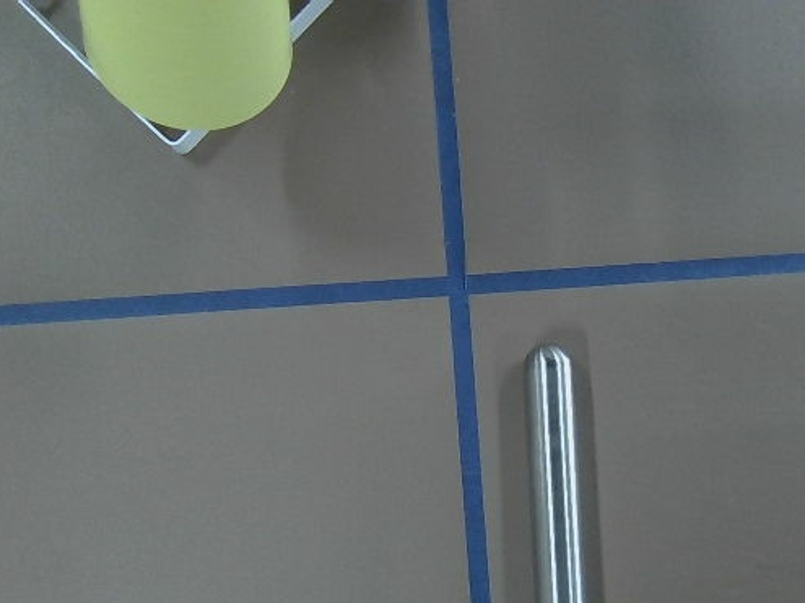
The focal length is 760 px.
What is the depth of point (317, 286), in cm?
37.2
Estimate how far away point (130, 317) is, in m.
0.368
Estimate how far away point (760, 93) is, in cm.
38.2
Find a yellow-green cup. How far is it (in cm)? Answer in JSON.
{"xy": [191, 64], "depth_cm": 26.9}
